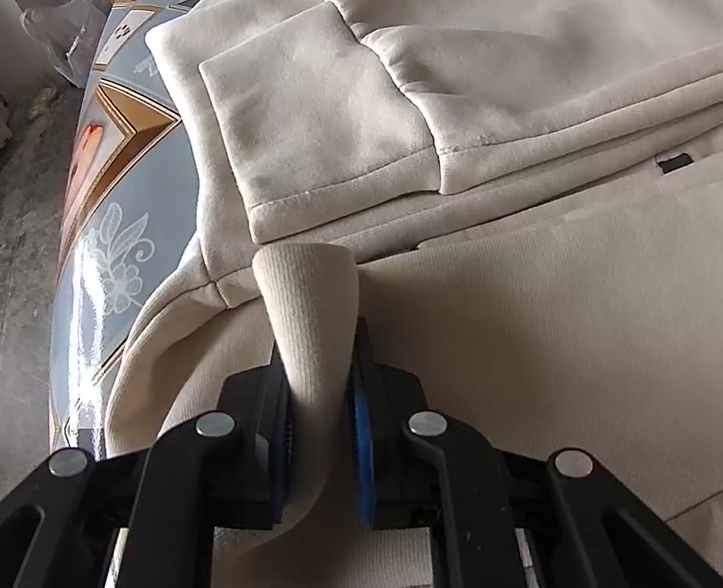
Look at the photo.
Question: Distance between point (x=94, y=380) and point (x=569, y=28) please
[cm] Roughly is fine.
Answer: My estimate is 25 cm.

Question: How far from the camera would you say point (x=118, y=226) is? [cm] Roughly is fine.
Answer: The depth is 19 cm.

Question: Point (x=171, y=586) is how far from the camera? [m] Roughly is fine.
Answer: Maybe 0.05 m.

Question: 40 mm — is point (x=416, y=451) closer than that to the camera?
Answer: no

